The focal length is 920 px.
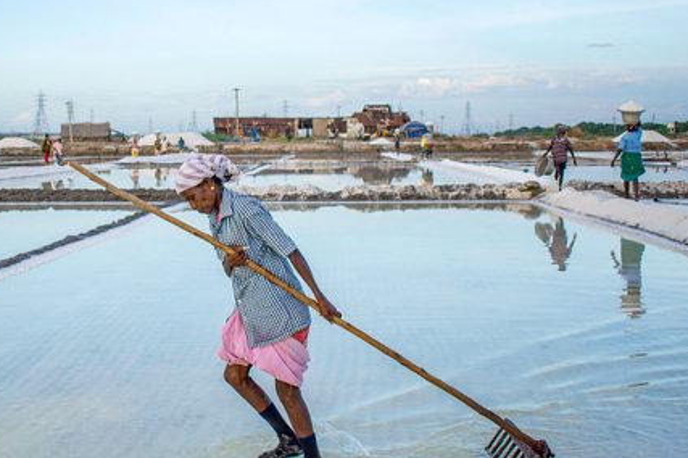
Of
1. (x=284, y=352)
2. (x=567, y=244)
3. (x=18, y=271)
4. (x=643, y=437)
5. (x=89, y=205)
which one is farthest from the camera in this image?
(x=89, y=205)

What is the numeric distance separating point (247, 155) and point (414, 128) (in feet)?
83.9

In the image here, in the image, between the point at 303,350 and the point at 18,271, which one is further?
the point at 18,271

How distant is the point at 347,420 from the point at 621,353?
6.24ft

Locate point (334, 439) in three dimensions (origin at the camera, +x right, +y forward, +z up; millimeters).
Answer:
(-47, 3688, -820)

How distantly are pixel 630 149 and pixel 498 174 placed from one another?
8705 millimetres

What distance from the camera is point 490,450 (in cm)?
356

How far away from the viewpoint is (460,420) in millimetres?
3994

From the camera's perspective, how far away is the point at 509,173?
21.7 meters

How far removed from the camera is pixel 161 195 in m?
15.7

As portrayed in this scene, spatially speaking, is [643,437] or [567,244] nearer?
[643,437]

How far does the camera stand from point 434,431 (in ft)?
12.6

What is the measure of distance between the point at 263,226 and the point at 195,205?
0.26 metres

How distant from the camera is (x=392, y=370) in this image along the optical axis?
4.78 meters

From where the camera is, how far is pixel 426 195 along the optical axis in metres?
15.7

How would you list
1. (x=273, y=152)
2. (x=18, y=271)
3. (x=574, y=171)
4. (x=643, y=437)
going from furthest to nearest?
(x=273, y=152) → (x=574, y=171) → (x=18, y=271) → (x=643, y=437)

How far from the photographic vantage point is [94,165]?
32986 mm

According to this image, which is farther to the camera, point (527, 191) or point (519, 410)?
point (527, 191)

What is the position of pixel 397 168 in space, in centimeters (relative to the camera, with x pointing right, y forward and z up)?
(157, 2825, 185)

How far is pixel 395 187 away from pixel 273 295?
15.3 metres

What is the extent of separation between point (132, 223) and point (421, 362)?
25.7ft

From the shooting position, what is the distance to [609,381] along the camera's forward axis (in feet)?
15.1

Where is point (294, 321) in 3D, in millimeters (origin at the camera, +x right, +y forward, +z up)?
(-175, 3171, -315)
